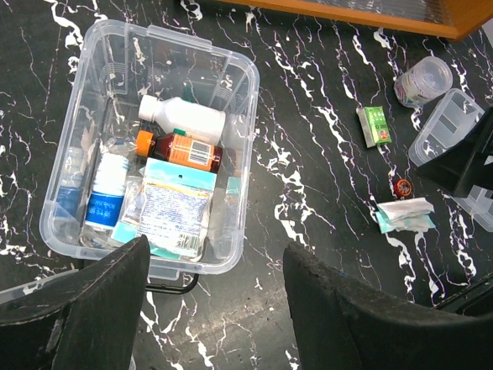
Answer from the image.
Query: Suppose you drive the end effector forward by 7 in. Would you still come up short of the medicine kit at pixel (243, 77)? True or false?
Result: True.
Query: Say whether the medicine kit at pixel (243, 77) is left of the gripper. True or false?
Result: False.
